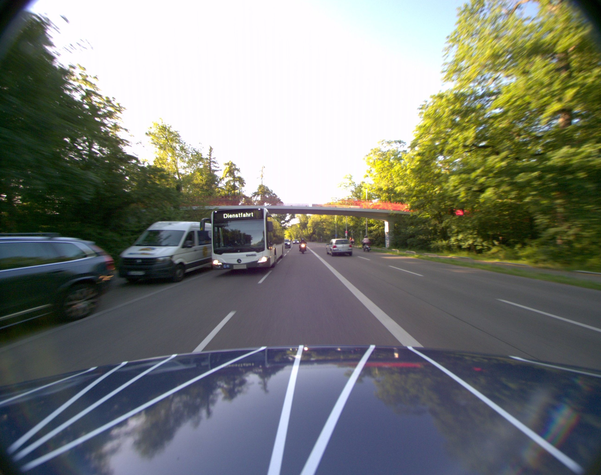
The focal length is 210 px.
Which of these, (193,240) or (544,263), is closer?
(193,240)

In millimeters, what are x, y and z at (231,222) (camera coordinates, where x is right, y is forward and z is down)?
(-3070, 9293, -750)

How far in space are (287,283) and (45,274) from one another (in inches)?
231

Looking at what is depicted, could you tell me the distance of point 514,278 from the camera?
743 centimetres

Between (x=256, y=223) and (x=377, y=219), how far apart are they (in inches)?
1241

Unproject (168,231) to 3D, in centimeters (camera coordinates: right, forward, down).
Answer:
(-567, 898, -36)

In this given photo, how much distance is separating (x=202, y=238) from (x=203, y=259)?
103 cm

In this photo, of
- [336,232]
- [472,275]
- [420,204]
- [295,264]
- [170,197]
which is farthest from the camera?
[336,232]

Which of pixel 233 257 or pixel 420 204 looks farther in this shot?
pixel 420 204

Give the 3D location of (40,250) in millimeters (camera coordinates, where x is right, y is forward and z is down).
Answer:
(-5006, 4045, 196)

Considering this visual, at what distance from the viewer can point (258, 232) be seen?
9336 mm

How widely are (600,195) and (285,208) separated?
79.7 feet

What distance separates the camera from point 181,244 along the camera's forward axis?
8612 mm

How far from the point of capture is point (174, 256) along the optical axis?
26.5 ft

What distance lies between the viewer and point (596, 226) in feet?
28.9

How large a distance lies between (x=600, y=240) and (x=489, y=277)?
5.79 m

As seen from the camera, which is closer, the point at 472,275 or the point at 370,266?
the point at 472,275

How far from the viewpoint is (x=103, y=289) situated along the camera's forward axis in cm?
502

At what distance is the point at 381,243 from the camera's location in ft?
113

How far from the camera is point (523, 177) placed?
904 centimetres

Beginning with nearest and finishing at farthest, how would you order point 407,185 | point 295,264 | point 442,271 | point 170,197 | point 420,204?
point 442,271, point 170,197, point 295,264, point 420,204, point 407,185

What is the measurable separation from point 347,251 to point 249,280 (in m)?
8.44

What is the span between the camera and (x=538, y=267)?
10.5 metres
